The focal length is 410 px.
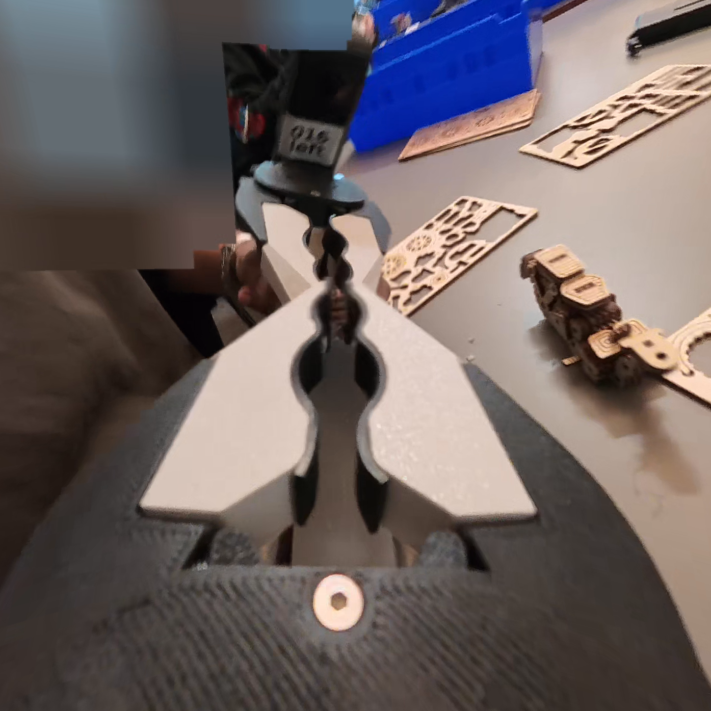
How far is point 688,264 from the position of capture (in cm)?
23.7

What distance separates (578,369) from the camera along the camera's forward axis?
222 millimetres

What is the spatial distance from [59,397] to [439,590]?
0.240 m

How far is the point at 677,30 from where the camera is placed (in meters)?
0.436

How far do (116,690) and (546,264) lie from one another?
0.225 m

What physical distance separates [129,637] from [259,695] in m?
0.016

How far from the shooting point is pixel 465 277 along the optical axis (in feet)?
1.035

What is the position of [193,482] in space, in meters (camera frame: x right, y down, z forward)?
(-0.027, 0.020, 0.069)

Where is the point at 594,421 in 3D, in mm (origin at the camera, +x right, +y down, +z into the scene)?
(112, 29, 202)

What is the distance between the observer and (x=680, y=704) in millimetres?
51

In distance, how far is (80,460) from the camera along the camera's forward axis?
0.746 feet

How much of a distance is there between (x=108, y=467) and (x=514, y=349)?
0.740ft

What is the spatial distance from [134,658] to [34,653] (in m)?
0.014

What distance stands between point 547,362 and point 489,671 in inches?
8.25

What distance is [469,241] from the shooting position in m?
0.344

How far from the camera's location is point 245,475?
71 mm

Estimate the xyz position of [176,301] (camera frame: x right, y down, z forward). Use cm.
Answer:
(-19.2, -6.1, 42.8)

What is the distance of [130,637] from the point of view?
49mm
